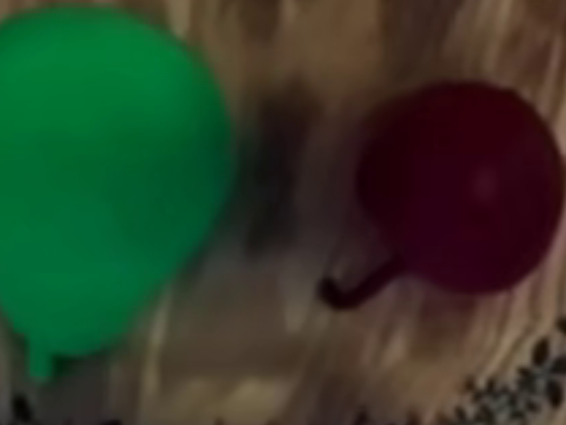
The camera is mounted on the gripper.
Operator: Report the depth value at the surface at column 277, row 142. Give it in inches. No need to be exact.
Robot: 11 inches
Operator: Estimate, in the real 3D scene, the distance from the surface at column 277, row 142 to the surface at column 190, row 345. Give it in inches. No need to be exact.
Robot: 2 inches
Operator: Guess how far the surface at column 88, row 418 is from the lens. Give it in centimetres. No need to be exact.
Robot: 28 centimetres
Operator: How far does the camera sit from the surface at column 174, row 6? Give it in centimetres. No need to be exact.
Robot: 27 centimetres
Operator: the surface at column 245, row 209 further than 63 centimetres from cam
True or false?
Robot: False
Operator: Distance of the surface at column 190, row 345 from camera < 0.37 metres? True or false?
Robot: True
